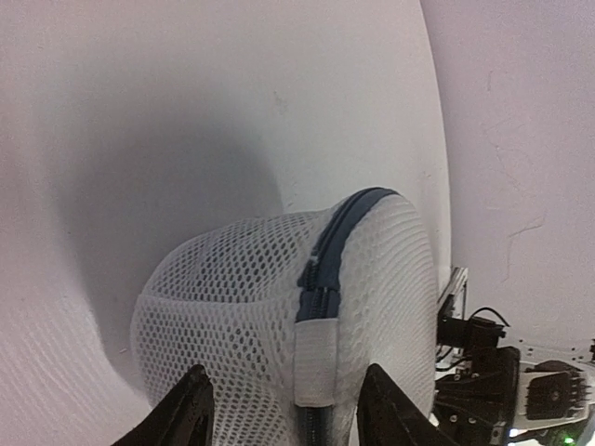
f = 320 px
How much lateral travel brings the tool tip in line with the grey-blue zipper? right: 0.4 inches
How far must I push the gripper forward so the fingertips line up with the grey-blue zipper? 0.6 inches
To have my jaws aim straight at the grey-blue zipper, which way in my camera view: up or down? up
